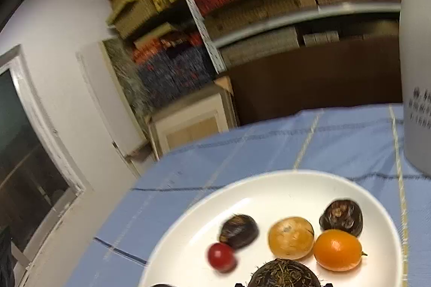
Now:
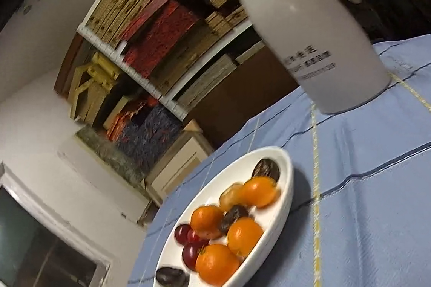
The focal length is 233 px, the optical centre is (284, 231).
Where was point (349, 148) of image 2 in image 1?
out of view
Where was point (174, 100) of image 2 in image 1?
[219, 49]
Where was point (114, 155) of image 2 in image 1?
[130, 78]
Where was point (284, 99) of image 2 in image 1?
[354, 112]
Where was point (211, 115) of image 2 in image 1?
[250, 81]
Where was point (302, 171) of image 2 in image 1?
hidden
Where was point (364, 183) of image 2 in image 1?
out of view
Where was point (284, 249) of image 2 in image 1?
out of view
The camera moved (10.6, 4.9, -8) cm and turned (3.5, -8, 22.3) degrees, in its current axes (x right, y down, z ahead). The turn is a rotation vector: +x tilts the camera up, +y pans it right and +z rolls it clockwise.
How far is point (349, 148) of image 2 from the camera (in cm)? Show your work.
In image 1: out of view, so can't triangulate
Depth by eye ≈ 24.5 cm
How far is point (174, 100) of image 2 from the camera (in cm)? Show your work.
In image 1: (219, 49)
Lens distortion: too large to triangulate
Depth by eye ≈ 104.8 cm
